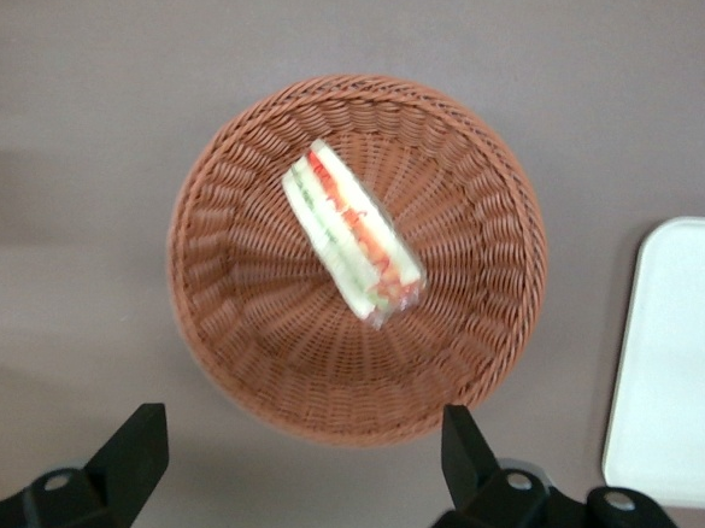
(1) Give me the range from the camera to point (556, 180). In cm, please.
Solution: roughly 39.6 cm
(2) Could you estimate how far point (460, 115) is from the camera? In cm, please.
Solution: roughly 33.4 cm
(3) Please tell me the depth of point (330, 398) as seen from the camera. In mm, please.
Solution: roughly 410 mm
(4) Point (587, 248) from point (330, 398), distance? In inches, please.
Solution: roughly 10.1 in
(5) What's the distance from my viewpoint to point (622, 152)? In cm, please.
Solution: roughly 39.1 cm
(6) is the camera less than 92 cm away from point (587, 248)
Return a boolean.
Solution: true
